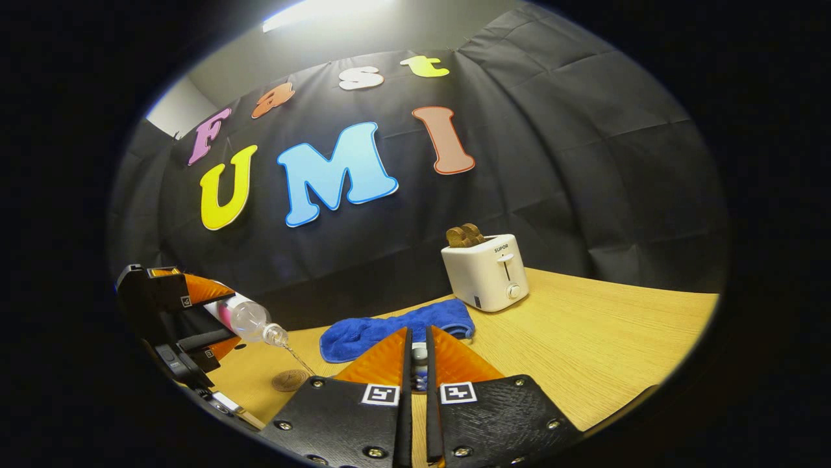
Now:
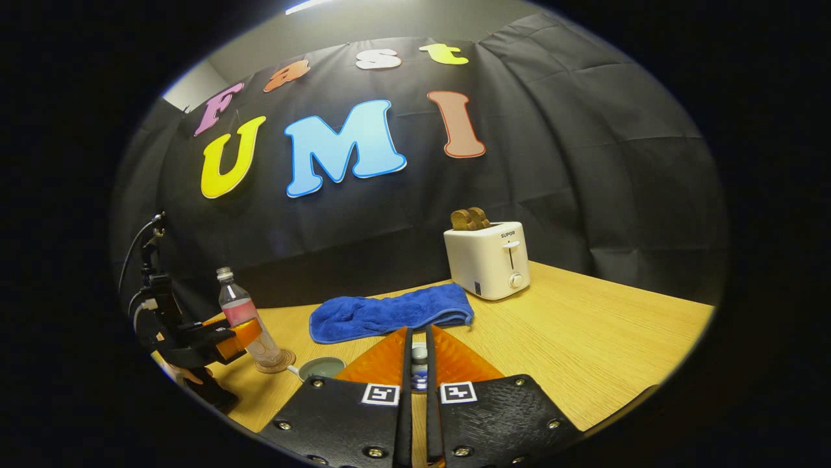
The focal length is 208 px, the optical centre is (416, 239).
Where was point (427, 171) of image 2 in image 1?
[419, 191]
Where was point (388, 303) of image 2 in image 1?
[393, 322]
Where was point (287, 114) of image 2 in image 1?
[278, 141]
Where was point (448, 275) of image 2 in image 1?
[449, 291]
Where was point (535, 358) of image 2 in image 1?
[534, 365]
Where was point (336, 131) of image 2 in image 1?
[327, 158]
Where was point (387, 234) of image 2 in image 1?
[386, 256]
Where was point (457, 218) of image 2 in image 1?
[452, 235]
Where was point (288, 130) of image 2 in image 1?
[280, 159]
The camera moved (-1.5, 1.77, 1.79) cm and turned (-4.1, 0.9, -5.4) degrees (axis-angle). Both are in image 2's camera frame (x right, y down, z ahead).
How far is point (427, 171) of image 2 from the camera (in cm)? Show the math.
Match in image 1: (419, 191)
Lens distortion: too large to triangulate
Depth ≈ 56.7 cm
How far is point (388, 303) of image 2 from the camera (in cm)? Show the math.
Match in image 1: (393, 322)
Lens distortion: too large to triangulate
Depth ≈ 40.5 cm
